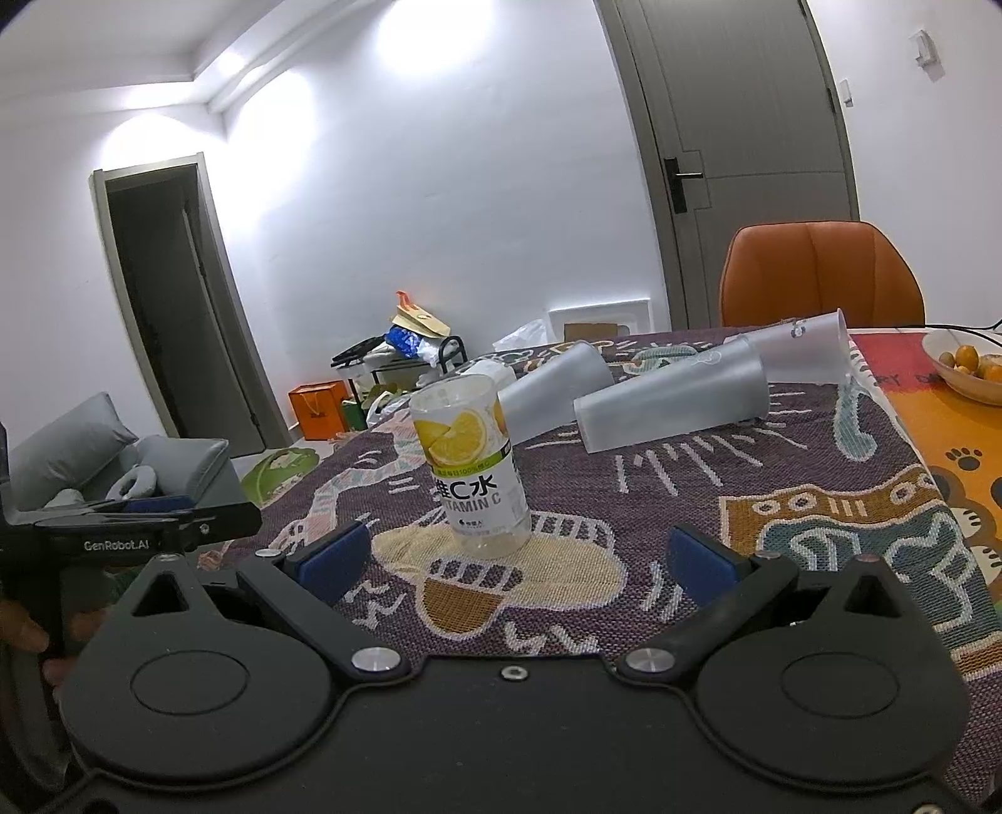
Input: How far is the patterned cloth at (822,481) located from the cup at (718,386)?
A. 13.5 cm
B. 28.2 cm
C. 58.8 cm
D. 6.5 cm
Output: A
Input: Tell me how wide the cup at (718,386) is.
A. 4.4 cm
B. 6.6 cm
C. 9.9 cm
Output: B
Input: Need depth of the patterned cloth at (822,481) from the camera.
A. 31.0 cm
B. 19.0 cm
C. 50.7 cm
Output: A
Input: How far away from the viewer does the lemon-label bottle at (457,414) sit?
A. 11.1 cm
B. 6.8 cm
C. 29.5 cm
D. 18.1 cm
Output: C
